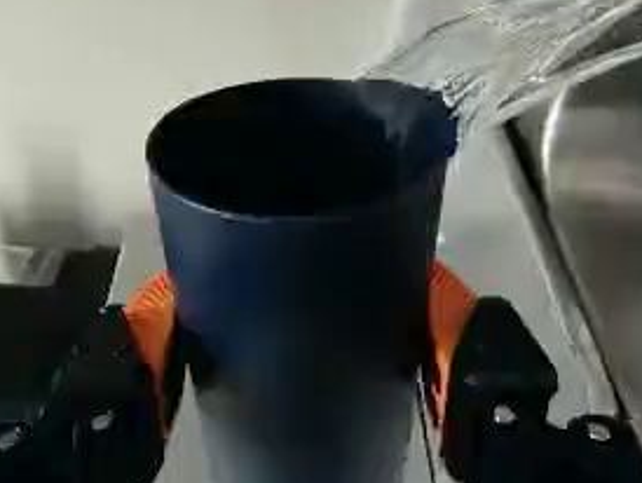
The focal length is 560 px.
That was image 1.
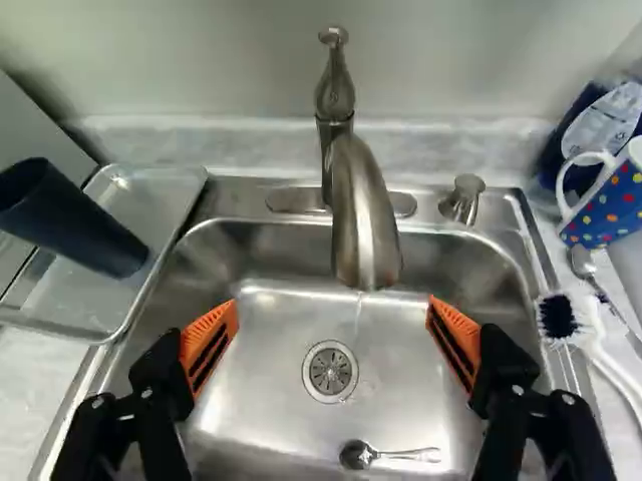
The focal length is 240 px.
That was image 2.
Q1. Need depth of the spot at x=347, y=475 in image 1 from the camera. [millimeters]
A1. ~168mm.

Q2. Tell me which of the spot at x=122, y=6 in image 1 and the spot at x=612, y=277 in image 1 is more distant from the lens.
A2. The spot at x=122, y=6 in image 1.

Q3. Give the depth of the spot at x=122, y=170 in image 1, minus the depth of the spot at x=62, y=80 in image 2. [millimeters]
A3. 249mm.

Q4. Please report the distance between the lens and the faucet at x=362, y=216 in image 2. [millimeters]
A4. ~159mm.

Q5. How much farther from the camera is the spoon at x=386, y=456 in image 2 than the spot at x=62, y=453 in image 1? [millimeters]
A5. 183mm.

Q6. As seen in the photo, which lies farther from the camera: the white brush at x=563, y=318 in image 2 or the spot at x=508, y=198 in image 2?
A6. The spot at x=508, y=198 in image 2.

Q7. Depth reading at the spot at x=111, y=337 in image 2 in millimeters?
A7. ~308mm.

